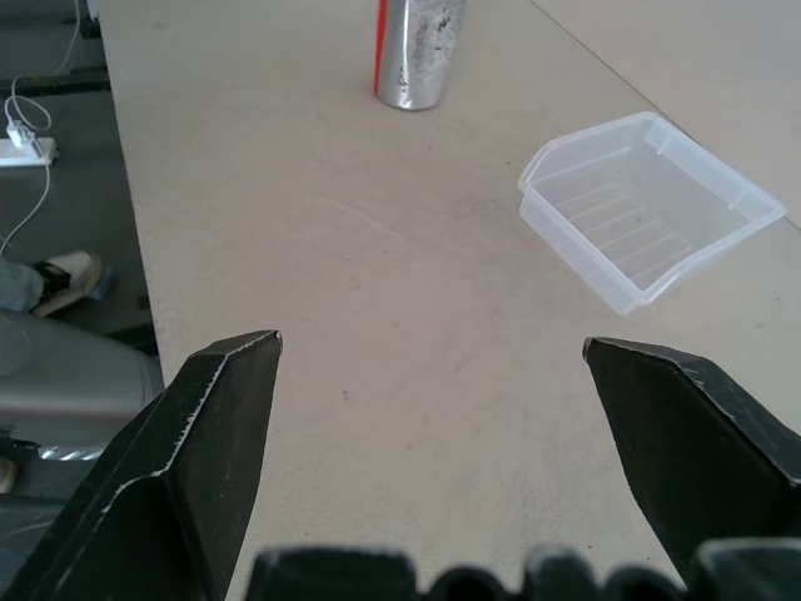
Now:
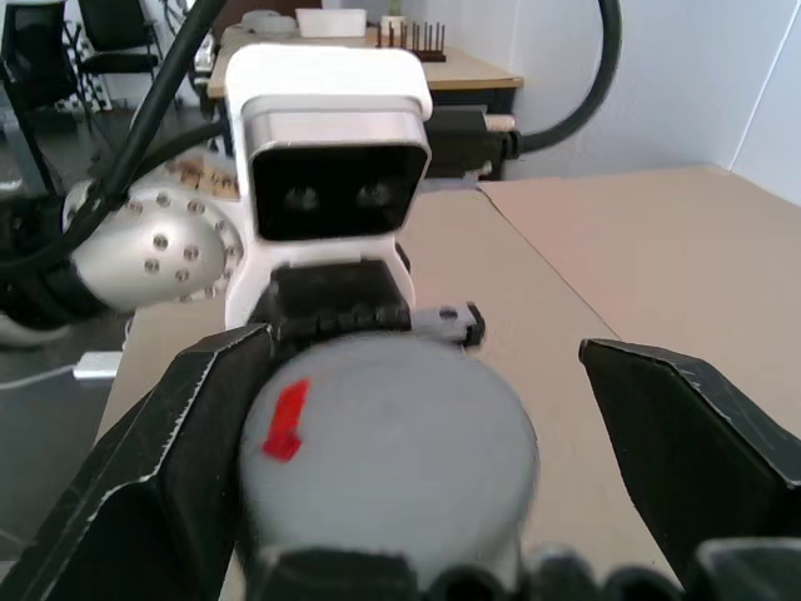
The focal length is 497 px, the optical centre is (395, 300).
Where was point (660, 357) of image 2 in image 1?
on the gripper
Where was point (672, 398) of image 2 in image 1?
on the gripper
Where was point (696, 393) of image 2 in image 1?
on the gripper
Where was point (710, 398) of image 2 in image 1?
on the gripper
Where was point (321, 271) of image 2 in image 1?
out of view
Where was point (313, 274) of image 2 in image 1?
out of view
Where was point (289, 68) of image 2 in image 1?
out of view
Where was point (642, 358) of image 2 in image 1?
on the gripper
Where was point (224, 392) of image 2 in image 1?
on the gripper
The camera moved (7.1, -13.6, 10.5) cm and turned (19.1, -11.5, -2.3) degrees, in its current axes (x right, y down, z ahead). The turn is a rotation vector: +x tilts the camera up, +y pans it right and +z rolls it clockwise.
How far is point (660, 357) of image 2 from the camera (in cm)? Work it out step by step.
Same point in image 1: it moves with the camera, so can't triangulate
Depth ≈ 7.9 cm
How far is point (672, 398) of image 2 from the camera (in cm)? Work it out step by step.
Same point in image 1: it moves with the camera, so can't triangulate
Depth ≈ 7.3 cm
